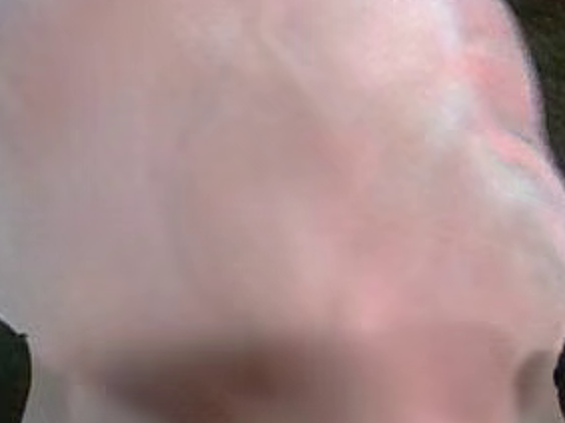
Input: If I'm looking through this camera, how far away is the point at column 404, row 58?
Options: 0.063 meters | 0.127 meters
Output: 0.127 meters
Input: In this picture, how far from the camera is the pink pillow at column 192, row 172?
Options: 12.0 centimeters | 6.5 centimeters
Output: 12.0 centimeters
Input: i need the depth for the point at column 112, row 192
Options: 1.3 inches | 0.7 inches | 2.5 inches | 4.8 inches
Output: 4.8 inches
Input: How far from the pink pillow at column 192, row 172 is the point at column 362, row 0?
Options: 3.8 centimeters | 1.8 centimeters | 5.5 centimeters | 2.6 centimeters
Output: 3.8 centimeters
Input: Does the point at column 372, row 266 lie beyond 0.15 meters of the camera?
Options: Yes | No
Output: No
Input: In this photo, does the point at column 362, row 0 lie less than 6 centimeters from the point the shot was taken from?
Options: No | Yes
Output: No
